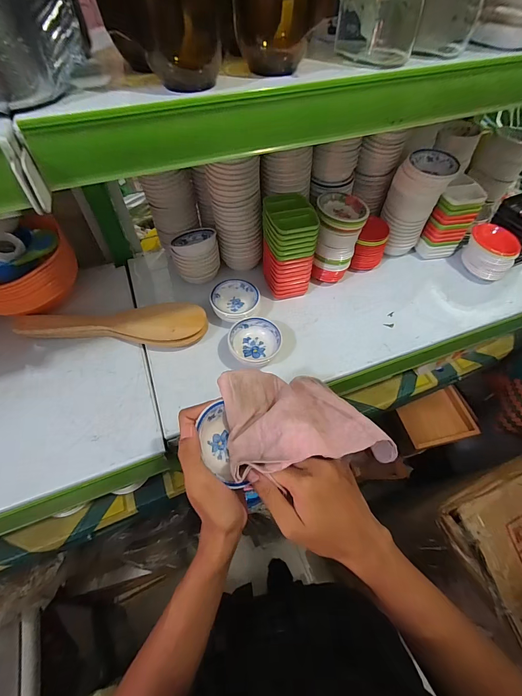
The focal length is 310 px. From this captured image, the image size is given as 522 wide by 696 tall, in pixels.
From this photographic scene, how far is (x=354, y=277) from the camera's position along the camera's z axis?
2.143 ft

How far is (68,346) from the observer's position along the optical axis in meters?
0.550

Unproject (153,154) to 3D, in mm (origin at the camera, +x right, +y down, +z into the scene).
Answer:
(-101, -181, 295)

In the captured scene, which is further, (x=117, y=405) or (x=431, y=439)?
(x=431, y=439)

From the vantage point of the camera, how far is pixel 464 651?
298 millimetres

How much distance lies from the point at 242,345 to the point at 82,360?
0.902 feet

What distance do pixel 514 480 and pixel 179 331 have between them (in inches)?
25.36

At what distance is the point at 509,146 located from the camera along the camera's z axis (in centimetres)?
63.0

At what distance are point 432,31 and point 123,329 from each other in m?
0.532

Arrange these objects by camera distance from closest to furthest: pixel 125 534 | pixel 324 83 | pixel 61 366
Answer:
pixel 324 83
pixel 61 366
pixel 125 534

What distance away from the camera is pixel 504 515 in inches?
20.64

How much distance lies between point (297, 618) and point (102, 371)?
0.458m

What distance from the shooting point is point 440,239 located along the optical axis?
0.637 meters

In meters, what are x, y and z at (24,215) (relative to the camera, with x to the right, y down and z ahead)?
(-0.400, -0.224, 0.529)

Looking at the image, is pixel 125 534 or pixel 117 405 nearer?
pixel 117 405

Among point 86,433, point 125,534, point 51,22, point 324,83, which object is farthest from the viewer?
point 125,534

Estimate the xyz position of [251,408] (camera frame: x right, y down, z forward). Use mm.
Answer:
(-10, 65, 336)

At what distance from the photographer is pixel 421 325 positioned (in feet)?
1.901

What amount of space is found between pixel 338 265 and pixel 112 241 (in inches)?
18.14

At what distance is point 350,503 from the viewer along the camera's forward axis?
285 millimetres

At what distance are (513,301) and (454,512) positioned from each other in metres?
0.409

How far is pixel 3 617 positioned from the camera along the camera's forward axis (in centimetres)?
53.8
